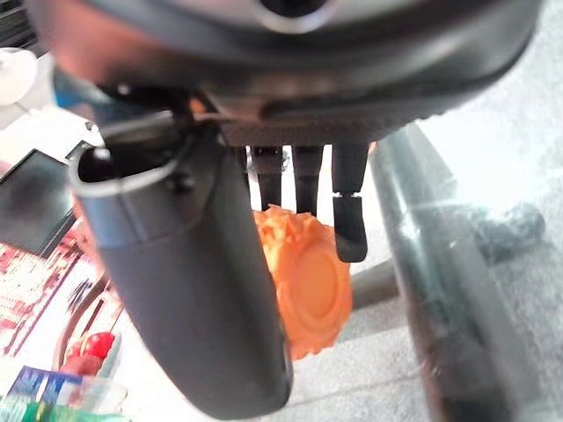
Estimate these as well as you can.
Question: 20 cm — is the spot at pixel (260, 256) closer than that to the camera?
1. Yes 2. No
Answer: 1

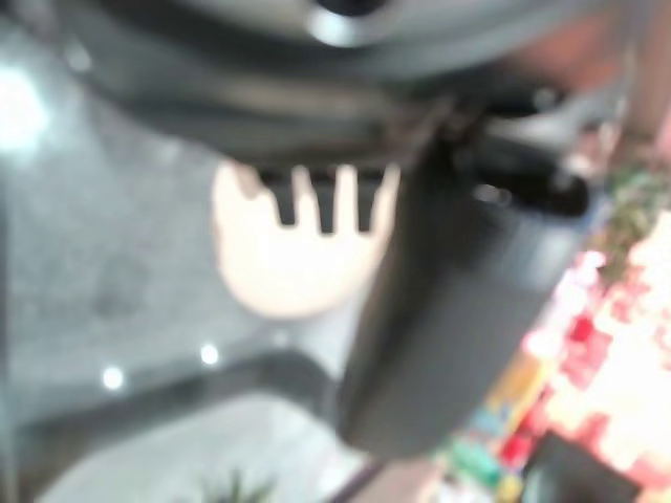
Question: 3 cm — is the spot at pixel (393, 323) closer than that to the camera?
1. Yes 2. No
Answer: 2

